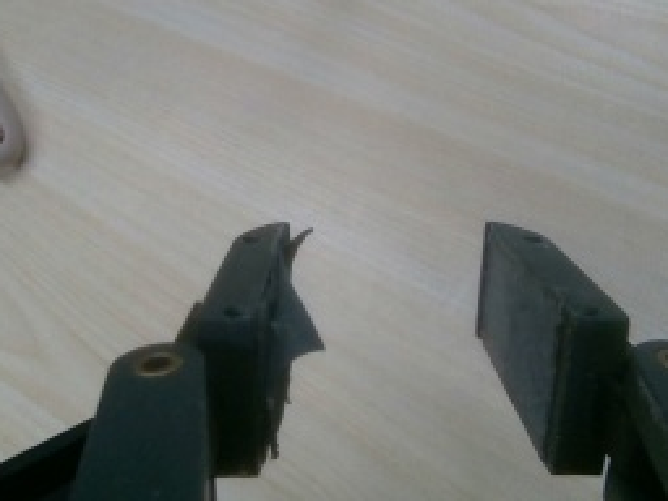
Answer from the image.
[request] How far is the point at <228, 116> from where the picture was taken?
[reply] I'd say 21.8 cm.
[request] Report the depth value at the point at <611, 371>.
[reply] It's roughly 7.2 cm from the lens.
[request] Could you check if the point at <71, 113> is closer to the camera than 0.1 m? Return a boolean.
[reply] False
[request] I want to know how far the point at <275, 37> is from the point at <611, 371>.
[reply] About 19.3 cm, straight-line.
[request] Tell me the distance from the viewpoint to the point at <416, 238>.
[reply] 18.4 cm from the camera.
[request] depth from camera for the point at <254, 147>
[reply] It's about 21.0 cm away.
